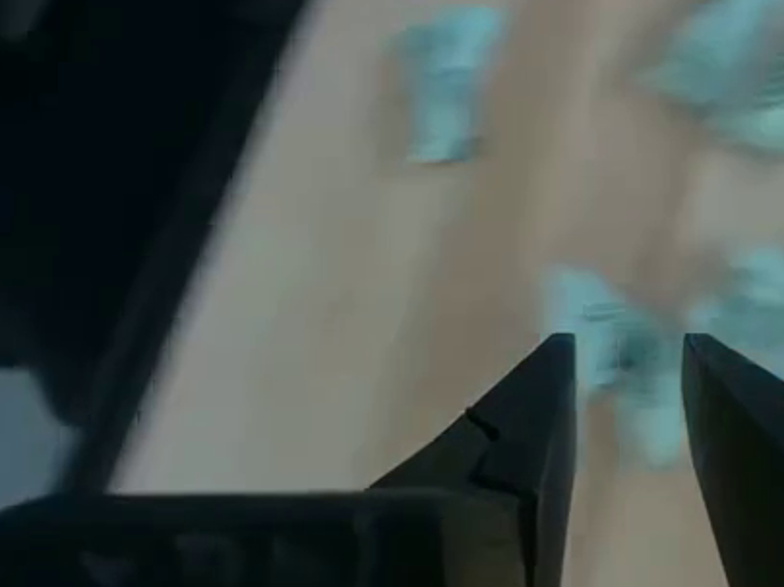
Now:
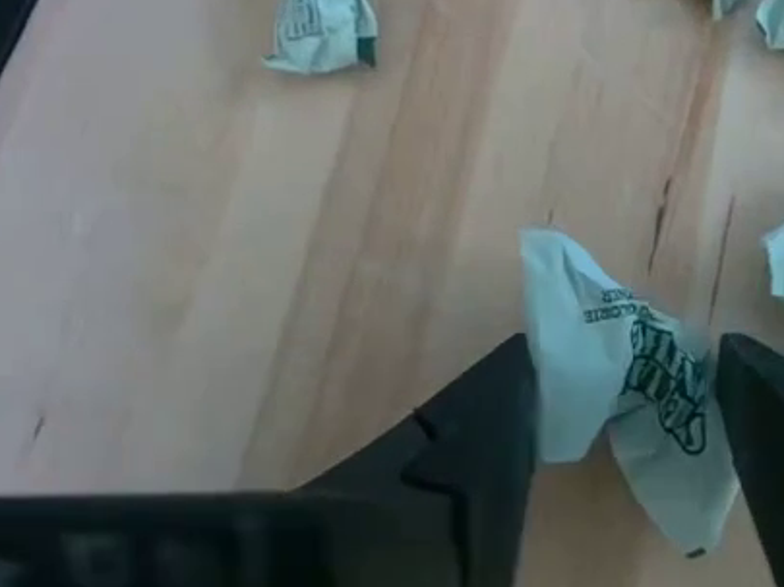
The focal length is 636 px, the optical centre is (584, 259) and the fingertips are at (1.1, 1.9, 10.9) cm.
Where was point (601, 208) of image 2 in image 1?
[614, 247]
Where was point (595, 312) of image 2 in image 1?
[600, 316]
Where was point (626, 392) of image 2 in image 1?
[617, 367]
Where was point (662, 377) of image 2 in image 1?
[638, 358]
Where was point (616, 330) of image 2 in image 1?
[609, 327]
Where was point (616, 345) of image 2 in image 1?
[608, 336]
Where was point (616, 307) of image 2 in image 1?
[615, 313]
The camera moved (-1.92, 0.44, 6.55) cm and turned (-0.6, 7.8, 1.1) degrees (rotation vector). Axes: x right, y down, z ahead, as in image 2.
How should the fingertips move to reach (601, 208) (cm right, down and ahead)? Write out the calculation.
Same point in image 1: (614, 247)
Lens distortion: small
Without the rotation = (614, 247) rotated by (0.6, -7.8, -1.1) degrees = (527, 241)
Shift in x = 527 - 601 = -74 px
Pixels from centre = 527 - 584 = -57 px
Depth = (focal length · move right - pixels from centre · move ahead) / shift = (636 · (-1.92) - (-57) · 6.55) / (-74) = (-1221.12 - (-373.35)) / (-74) = -847.77 / (-74) = 11.5 cm
Right of the camera = (x - centre x) · depth / focal length = (601 - 584) · 11.5 / 636 = 0.3 cm
Down from the camera = (y - centre y) · depth / focal length = (208 - 259) · 11.5 / 636 = -0.9 cm
Offset = (right, down, depth) - fingertips = (0.3, -0.9, 11.5) - (1.1, 1.9, 10.9) = (-0.8, -2.8, 0.6) cm
Would closing now pinch that exact spot? no
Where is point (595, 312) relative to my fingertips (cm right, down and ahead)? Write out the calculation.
Same point in image 1: (600, 316)
Lens distortion: small
Without the rotation = (600, 316) rotated by (0.6, -7.8, -1.1) degrees = (514, 310)
Shift in x = 514 - 595 = -81 px
Pixels from centre = 514 - 584 = -70 px
Depth = (focal length · move right - pixels from centre · move ahead) / shift = (636 · (-1.92) - (-70) · 6.55) / (-81) = (-1221.12 - (-458.5)) / (-81) = -762.62 / (-81) = 9.4 cm
Right of the camera = (x - centre x) · depth / focal length = (595 - 584) · 9.4 / 636 = 0.2 cm
Down from the camera = (y - centre y) · depth / focal length = (312 - 259) · 9.4 / 636 = 0.8 cm
Offset = (right, down, depth) - fingertips = (0.2, 0.8, 9.4) - (1.1, 1.9, 10.9) = (-0.9, -1.1, -1.5) cm
Would closing now pinch that exact spot? maybe
